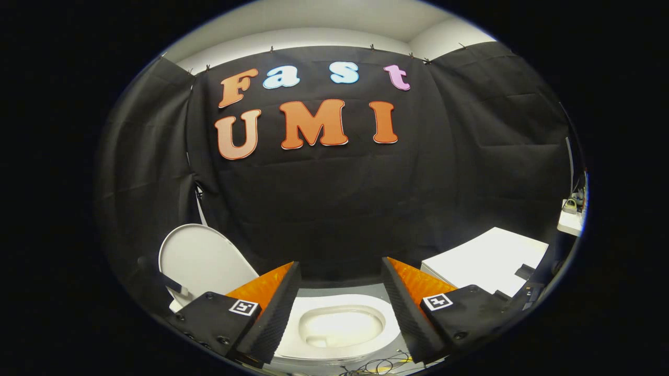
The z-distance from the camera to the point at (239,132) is 889 millimeters.
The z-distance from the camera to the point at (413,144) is 1025 millimeters.
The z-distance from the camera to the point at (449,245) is 1181 millimeters.
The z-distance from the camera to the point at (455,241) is 1115 millimeters.
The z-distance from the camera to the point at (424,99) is 945 millimeters.
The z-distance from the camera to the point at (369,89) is 907 millimeters.
